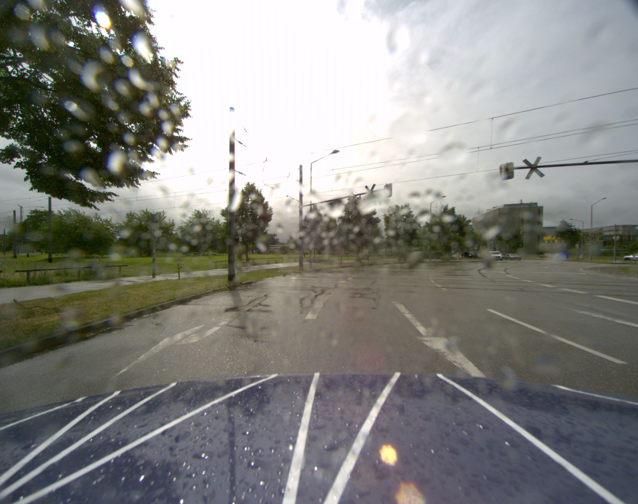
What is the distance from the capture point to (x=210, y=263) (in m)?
26.6

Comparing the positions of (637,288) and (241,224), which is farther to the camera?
(241,224)

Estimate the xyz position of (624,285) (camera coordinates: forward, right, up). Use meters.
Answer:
(10.56, 13.44, -1.46)

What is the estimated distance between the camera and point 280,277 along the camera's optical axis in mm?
15278

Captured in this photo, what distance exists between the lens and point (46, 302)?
7.68 metres

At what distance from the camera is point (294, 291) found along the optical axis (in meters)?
10.0

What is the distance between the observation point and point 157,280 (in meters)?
14.0

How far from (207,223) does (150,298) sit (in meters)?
45.2

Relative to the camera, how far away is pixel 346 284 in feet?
40.0

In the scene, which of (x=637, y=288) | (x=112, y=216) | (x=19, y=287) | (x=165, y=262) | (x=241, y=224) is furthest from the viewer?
(x=112, y=216)

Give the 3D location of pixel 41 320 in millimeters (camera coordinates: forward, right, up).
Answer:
(5432, -6361, -1578)

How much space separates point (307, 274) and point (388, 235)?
23455mm

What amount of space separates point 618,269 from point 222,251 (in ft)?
182

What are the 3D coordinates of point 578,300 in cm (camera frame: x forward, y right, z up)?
(771, 836, -155)

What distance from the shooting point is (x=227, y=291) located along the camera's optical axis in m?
9.95

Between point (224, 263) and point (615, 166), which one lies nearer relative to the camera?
point (615, 166)

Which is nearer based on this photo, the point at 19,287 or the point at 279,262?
the point at 19,287

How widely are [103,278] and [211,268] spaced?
951cm

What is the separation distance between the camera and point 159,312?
655 centimetres

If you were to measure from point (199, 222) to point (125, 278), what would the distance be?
123ft

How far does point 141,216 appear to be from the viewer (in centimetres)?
4668

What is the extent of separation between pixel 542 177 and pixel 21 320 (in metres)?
20.8

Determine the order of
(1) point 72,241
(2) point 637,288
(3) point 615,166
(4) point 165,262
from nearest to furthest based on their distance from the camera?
(2) point 637,288 → (3) point 615,166 → (4) point 165,262 → (1) point 72,241
